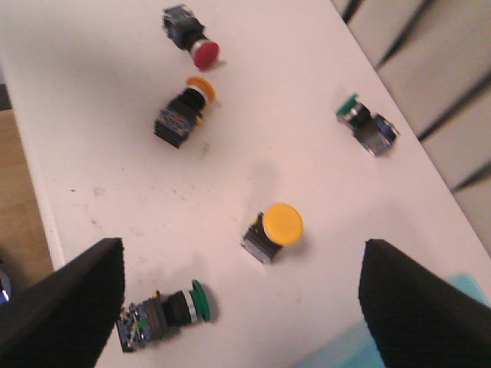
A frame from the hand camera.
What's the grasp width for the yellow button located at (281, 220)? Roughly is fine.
Close to 4 cm.
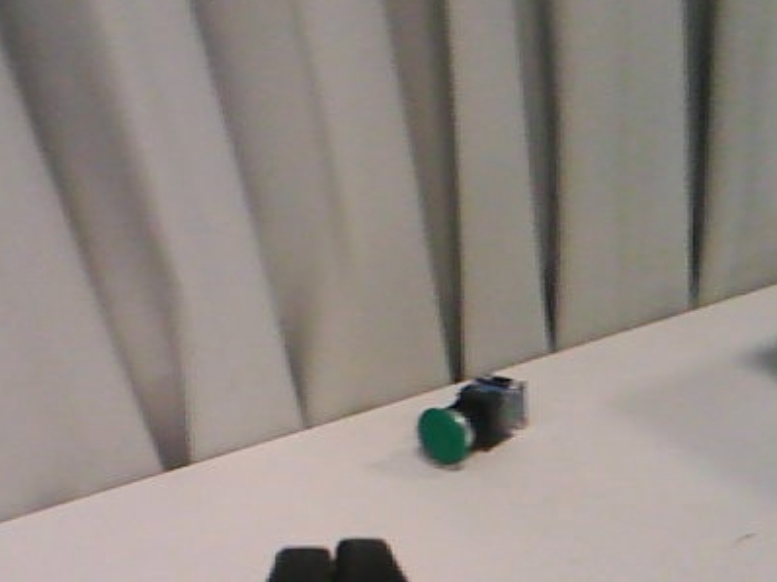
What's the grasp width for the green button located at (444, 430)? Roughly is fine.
Close to 3 cm.
